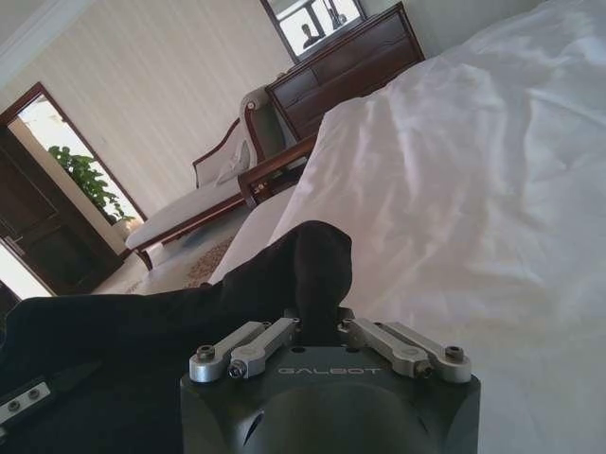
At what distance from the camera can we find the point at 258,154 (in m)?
2.936

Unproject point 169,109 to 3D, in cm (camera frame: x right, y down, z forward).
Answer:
(-127.0, -119.3, 361.7)

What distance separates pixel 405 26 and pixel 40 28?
3271 millimetres

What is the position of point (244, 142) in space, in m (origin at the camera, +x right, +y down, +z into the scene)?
(-0.439, -0.718, 3.004)

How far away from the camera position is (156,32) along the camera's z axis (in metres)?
3.321

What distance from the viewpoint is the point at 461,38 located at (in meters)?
2.998

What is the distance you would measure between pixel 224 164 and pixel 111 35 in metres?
1.555

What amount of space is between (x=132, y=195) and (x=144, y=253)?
34.62 inches

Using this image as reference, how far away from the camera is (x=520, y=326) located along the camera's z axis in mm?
261

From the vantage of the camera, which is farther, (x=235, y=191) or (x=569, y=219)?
(x=235, y=191)

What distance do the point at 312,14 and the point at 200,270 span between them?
2290 millimetres

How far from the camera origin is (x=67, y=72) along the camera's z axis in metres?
3.577

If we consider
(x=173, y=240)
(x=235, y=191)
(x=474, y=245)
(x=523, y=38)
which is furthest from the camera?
(x=173, y=240)

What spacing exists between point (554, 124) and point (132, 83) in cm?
386.4

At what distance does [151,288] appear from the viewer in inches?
121.87

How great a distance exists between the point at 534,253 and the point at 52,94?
178.40 inches

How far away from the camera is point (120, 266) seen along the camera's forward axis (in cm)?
458.2

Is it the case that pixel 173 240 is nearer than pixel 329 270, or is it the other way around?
pixel 329 270

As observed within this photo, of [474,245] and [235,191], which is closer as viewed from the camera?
[474,245]

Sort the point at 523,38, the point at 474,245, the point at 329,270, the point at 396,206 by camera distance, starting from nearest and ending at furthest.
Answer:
the point at 329,270
the point at 474,245
the point at 396,206
the point at 523,38

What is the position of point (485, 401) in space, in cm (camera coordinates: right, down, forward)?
(11.4, 10.5, 22.7)

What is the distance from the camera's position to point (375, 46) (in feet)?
8.854

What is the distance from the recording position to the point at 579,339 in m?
0.233
